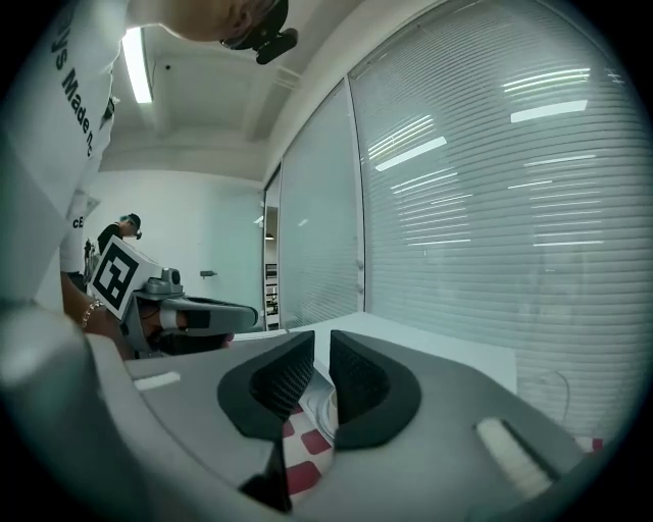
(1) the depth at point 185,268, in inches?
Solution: 66.2 in.
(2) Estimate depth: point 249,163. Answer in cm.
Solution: 222.1 cm.
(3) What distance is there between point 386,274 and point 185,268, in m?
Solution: 2.441 m.
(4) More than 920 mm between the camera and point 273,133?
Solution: Yes.
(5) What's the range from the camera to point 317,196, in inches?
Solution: 35.3 in.
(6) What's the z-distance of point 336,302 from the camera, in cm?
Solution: 73.5 cm.
